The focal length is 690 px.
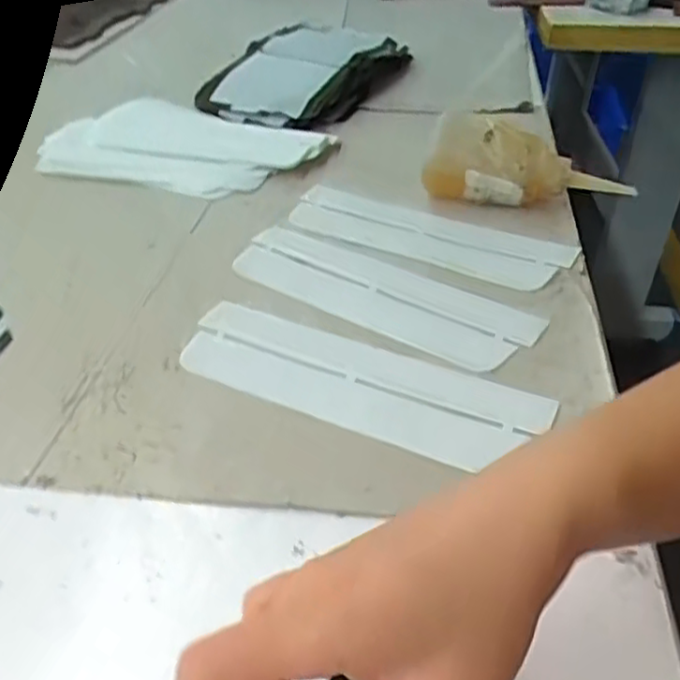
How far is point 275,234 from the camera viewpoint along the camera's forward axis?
54.1cm

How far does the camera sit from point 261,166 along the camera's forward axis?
62.2cm

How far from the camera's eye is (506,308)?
0.456 meters

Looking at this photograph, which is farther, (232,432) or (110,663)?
(232,432)

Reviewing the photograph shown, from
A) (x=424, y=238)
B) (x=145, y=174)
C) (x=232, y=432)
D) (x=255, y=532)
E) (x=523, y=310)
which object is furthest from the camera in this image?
(x=145, y=174)

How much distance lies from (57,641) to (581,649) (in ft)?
0.717

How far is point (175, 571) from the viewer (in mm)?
314

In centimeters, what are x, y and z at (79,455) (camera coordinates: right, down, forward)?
(-14.1, 6.2, 37.0)

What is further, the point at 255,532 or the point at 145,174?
the point at 145,174

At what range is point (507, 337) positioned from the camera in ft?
1.433

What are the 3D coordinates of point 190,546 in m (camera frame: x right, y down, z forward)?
(-0.071, 0.098, 0.324)

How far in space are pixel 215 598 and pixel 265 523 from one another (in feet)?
0.139

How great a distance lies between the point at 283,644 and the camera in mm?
181

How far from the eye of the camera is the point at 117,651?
0.939 ft

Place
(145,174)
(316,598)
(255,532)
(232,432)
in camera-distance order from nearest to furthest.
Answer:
(316,598) → (255,532) → (232,432) → (145,174)

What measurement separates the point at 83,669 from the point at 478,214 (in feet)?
1.417

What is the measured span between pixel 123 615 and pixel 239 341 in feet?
0.619

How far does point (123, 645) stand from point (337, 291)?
27.0 cm

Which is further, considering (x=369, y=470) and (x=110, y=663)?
(x=369, y=470)

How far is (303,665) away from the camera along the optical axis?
18.2cm

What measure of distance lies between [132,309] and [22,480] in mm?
145

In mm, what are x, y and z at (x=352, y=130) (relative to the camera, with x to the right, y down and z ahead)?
(13, -213, 699)

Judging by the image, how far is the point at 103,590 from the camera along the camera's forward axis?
1.012 ft
